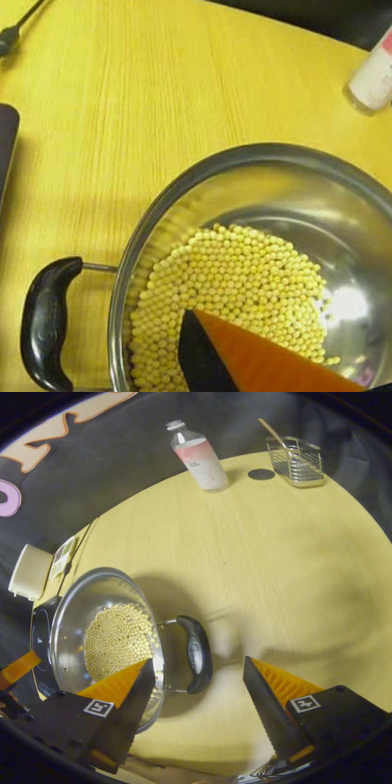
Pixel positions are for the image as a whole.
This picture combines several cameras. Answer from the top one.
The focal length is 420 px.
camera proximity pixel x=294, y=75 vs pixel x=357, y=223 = Pixel x=357, y=223.
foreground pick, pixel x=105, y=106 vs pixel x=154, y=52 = Pixel x=105, y=106.
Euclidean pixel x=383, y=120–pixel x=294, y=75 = 14.3 centimetres.
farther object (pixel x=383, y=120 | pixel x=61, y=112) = Pixel x=383, y=120.
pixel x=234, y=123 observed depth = 38.7 centimetres.
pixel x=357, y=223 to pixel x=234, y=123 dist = 15.9 centimetres.
